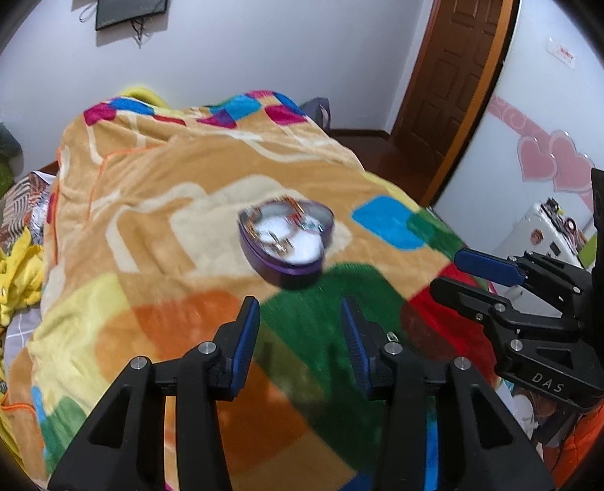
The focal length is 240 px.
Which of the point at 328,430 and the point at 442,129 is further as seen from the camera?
the point at 442,129

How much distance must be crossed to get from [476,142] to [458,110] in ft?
2.422

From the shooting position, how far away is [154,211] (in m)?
0.251

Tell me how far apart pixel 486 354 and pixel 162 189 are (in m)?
0.446

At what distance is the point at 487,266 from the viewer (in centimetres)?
13.3

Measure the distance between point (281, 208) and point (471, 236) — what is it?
3.824 feet

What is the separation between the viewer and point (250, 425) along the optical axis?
11.8 cm

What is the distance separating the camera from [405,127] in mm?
1813

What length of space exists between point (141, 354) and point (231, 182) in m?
0.240

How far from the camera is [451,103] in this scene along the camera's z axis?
1.299 metres

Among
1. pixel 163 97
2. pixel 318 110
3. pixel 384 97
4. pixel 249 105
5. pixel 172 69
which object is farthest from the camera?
pixel 384 97

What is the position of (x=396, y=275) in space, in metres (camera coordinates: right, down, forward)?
(0.097, 0.031, 0.230)

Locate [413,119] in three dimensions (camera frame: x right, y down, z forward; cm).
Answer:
(97.3, -109.5, 169.1)

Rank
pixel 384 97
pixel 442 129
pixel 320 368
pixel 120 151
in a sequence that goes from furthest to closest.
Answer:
pixel 384 97 → pixel 442 129 → pixel 120 151 → pixel 320 368

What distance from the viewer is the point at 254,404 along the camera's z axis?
130mm

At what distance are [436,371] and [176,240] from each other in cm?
25.1

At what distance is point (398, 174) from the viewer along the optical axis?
166.8cm

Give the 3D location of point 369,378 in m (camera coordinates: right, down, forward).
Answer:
(0.021, 0.041, 0.063)

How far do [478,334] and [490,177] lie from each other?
1.022m

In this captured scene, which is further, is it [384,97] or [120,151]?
[384,97]

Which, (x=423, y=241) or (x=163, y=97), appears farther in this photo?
(x=163, y=97)

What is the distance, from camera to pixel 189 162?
0.296 meters

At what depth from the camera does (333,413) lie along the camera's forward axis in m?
0.140
